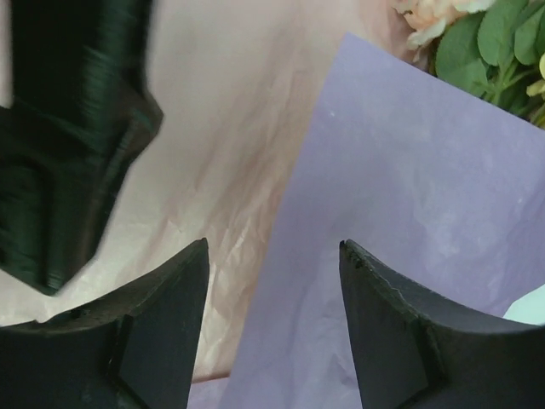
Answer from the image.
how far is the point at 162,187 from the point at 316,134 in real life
10.4 cm

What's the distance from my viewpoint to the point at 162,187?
23.6 cm

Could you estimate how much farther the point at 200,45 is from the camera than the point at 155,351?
16.0 cm

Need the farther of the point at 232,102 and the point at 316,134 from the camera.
the point at 232,102

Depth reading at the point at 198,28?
24.4 cm

